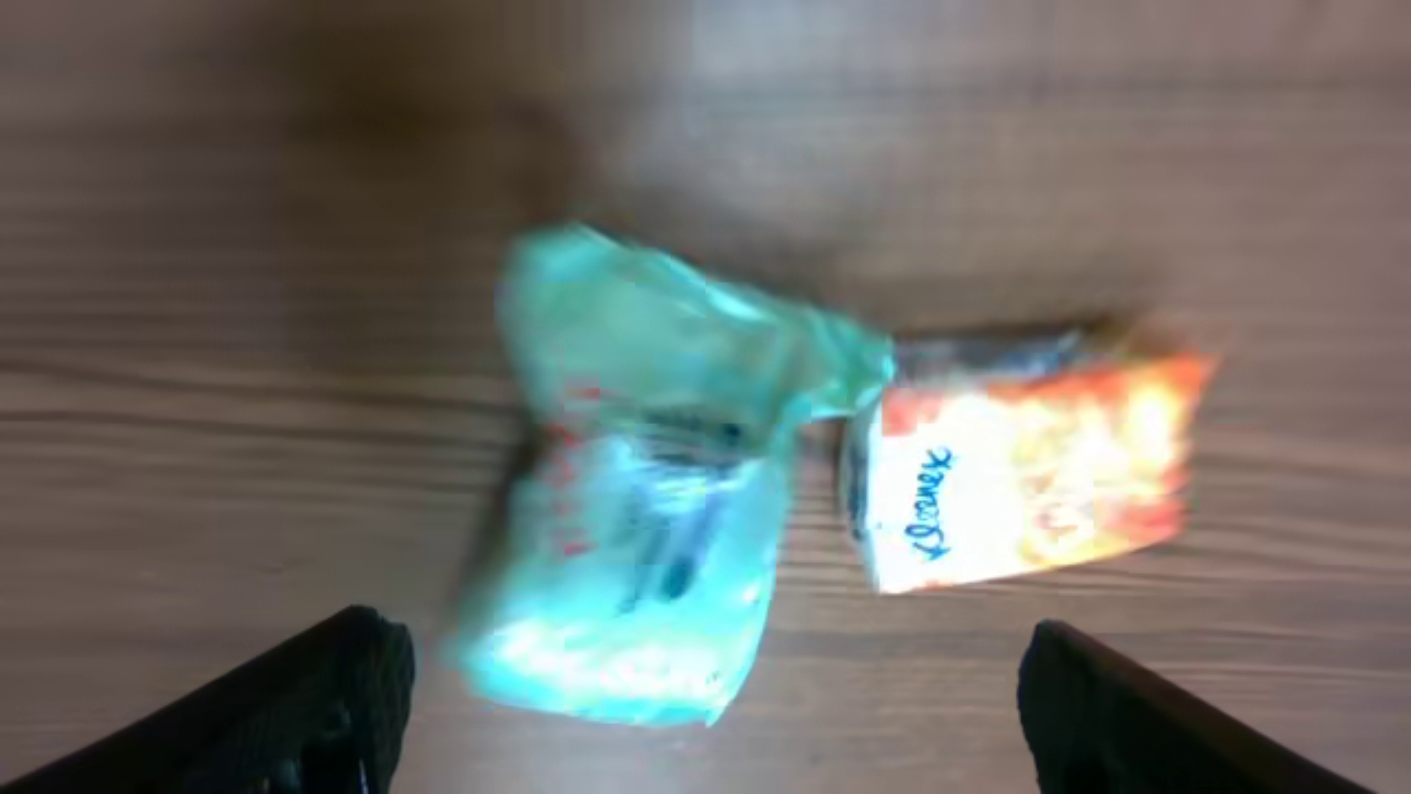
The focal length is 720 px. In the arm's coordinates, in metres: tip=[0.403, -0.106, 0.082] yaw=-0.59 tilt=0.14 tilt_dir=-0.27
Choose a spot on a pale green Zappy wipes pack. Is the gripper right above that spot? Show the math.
Pale green Zappy wipes pack: at (677, 367)
Going straight down, the gripper lands at: (668, 462)
Error right in the image ≈ 0.003 m
Error up in the image ≈ 0.017 m
Image right, in the arm's axes = (cos(yaw), sin(yaw)) = (cos(-0.59), sin(-0.59)) = (0.831, -0.556)
Image up, in the arm's axes = (-sin(yaw), cos(yaw)) = (0.556, 0.831)
Move = error right × image right + error up × image up = 0.003 × (0.831, -0.556) + 0.017 × (0.556, 0.831) = (0.012, 0.012) m
Target = tip + move = (0.403, -0.106) + (0.012, 0.012) = (0.415, -0.094) m
Distance to move = √(0.012² + 0.012²) = 0.017 m
Lined up (within 0.02 m)? 0.017 < 0.02, so yes
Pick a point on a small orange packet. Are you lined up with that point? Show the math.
Small orange packet: at (1017, 448)
Going straight down, the gripper lands at: (668, 462)
Error right in the image ≈ 0.082 m
Error up in the image ≈ -0.007 m
Image right, in the arm's axes = (cos(yaw), sin(yaw)) = (cos(-0.59), sin(-0.59)) = (0.831, -0.556)
Image up, in the arm's axes = (-sin(yaw), cos(yaw)) = (0.556, 0.831)
Move = error right × image right + error up × image up = 0.082 × (0.831, -0.556) + (-0.007) × (0.556, 0.831) = (0.064, -0.051) m
Target = tip + move = (0.403, -0.106) + (0.064, -0.051) = (0.467, -0.157) m
Distance to move = √(0.064² + (-0.051)²) = 0.082 m
Lined up (within 0.02 m)? 0.082 ≥ 0.02, so no
